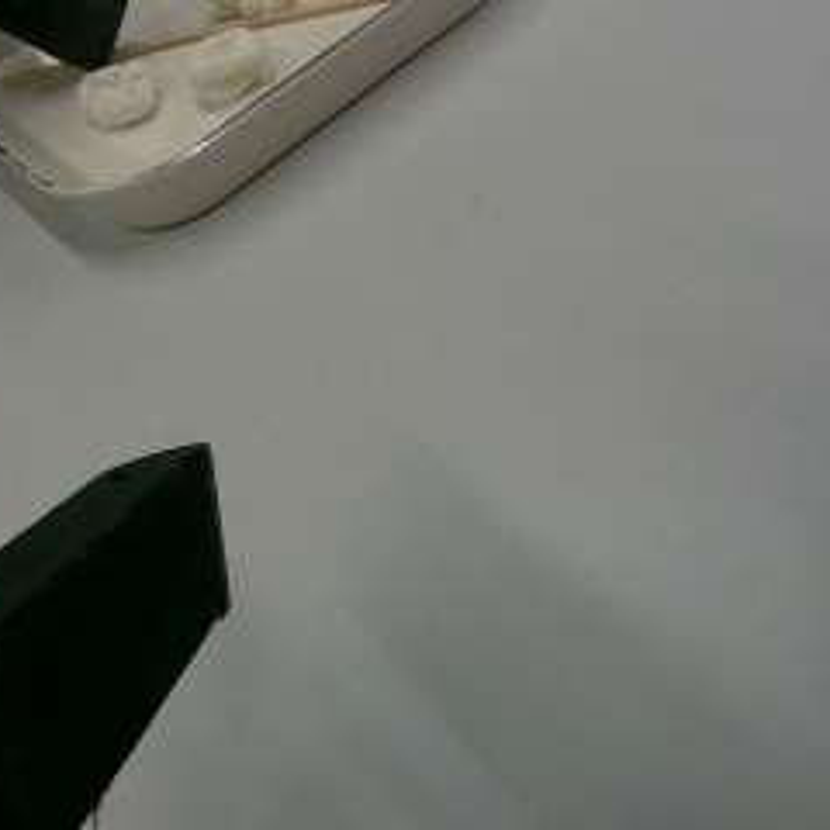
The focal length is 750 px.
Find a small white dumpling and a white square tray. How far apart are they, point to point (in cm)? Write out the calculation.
Small white dumpling: at (115, 91), depth ~ 20.6 cm
White square tray: at (146, 174), depth ~ 16.5 cm
Offset across the image ~ 4.6 cm
Depth offset = 20.6 - 16.5 = 4.1 cm
Distance = sqrt(offset across the image**2 + depth offset**2) = sqrt(4.6**2 + 4.1**2) = 6.2 cm
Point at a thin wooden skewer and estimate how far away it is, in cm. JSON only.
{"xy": [50, 74], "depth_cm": 23.5}
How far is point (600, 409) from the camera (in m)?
0.129
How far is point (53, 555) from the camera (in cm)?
6.5
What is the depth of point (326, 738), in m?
0.107
